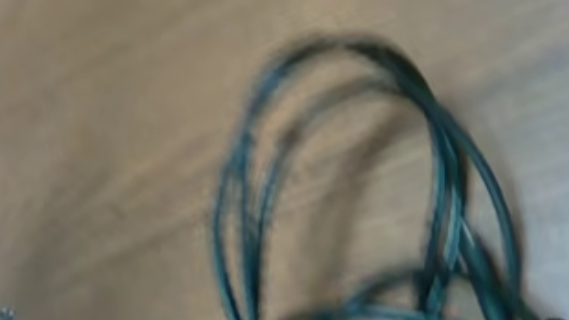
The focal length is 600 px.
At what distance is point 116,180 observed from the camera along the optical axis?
0.35 m

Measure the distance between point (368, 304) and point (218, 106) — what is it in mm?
134

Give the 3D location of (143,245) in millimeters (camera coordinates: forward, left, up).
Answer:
(316, 75, -45)

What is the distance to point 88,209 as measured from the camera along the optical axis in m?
0.36

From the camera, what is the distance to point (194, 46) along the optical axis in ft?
1.10

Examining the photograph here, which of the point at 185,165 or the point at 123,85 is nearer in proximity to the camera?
the point at 185,165

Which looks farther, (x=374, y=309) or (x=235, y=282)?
(x=235, y=282)

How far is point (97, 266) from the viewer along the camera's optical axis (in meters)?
0.34

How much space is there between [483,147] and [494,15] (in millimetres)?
52

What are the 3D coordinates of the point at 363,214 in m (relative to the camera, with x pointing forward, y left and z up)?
(0.238, -0.031, -0.022)

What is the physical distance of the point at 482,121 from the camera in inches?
8.54

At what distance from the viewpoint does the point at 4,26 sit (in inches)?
20.58

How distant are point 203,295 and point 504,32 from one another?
17.3 centimetres

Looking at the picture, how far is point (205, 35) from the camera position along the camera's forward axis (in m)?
0.33

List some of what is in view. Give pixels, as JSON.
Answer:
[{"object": "cables", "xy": [324, 225]}]

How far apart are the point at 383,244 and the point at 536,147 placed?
6.6 centimetres

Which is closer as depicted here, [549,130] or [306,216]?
[549,130]

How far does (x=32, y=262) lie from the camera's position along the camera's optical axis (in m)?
0.38
